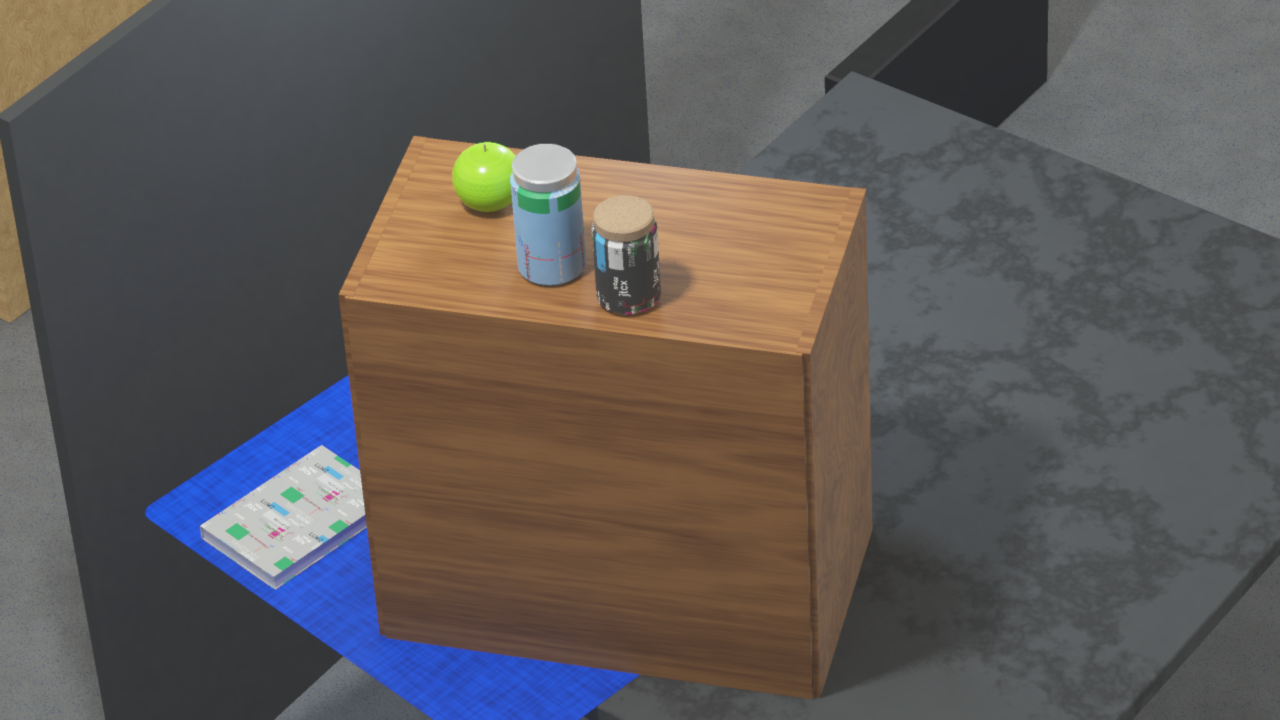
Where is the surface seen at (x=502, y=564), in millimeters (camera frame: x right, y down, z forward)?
(-151, 225, 4765)

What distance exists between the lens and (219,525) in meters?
5.015

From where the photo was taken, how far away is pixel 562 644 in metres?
4.823

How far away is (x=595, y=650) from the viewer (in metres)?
4.816

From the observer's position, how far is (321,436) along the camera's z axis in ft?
16.921

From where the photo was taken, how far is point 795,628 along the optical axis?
185.67 inches

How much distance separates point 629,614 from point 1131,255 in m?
0.941

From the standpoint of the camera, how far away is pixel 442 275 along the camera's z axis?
4.587 metres

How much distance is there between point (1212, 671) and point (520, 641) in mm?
1277

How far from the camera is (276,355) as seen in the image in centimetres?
544.8

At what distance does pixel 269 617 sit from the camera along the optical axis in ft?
18.561

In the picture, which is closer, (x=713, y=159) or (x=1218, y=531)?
(x=1218, y=531)

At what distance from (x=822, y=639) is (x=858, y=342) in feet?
1.078

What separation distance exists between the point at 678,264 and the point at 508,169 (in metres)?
0.213

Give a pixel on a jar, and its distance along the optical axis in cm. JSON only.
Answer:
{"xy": [626, 255], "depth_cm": 446.2}

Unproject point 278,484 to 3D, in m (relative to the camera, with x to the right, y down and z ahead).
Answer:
(-0.423, 0.146, 5.064)

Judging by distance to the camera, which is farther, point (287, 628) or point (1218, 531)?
point (287, 628)

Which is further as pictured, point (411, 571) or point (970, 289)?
point (970, 289)
